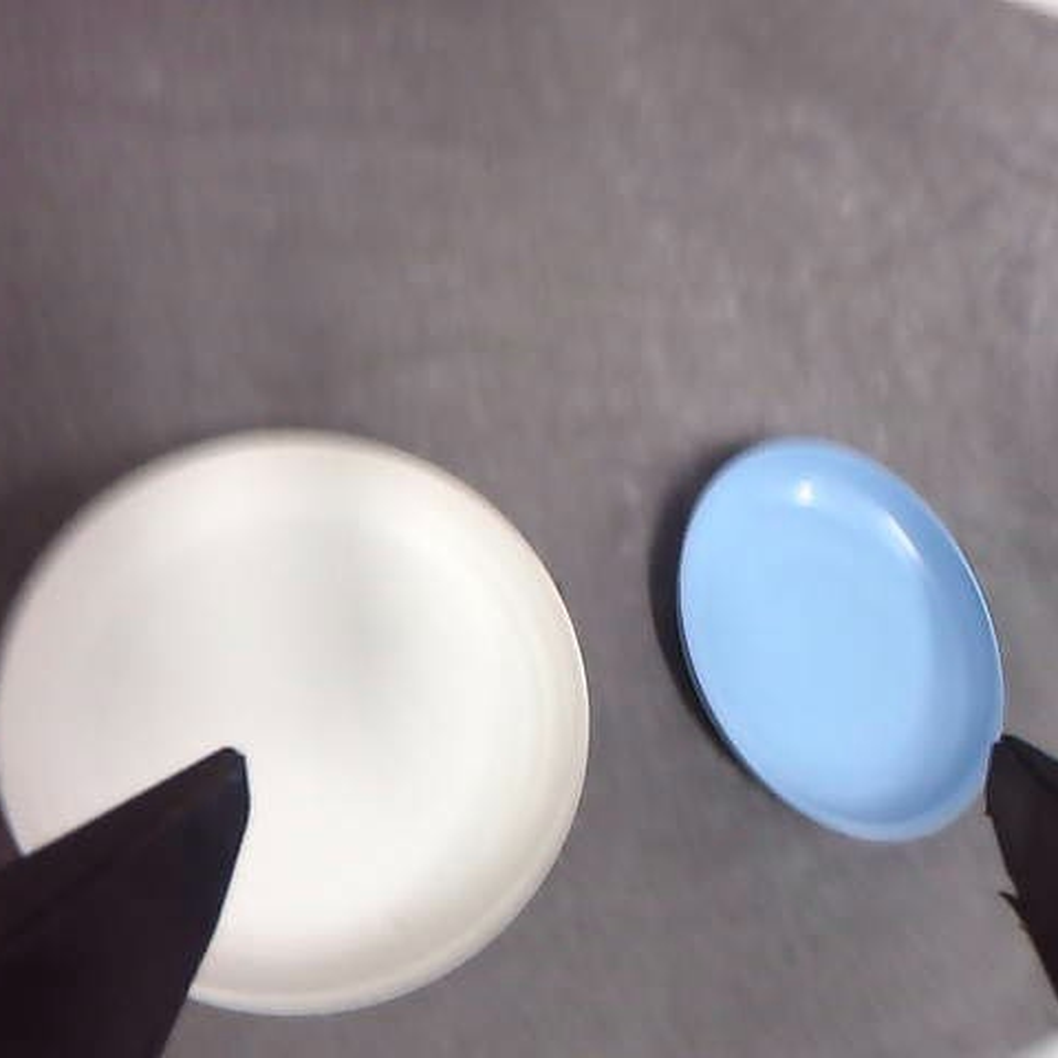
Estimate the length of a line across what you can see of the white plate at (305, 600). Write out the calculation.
Actual size ≈ 20.5 cm
Edge pixels: (75, 519), (522, 905)
Apparent size = √((522 - 75)² + (905 - 519)²) = 591 px
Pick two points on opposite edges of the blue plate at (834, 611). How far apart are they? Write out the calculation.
Actual size ≈ 19.8 cm
Edge pixels: (747, 453), (935, 830)
Apparent size = √((935 - 747)² + (830 - 453)²) = 421 px
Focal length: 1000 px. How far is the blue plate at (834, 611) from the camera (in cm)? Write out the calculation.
Distance = focal length × actual size / apparent size = 1000 × 19.8 / 421 = 47.0 cm
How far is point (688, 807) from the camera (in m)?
0.433
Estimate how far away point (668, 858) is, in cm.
41.9
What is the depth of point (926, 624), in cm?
53.6
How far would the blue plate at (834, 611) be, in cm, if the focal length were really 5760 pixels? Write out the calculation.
Distance = focal length × actual size / apparent size = 5760 × 19.8 / 421 = 270.9 cm
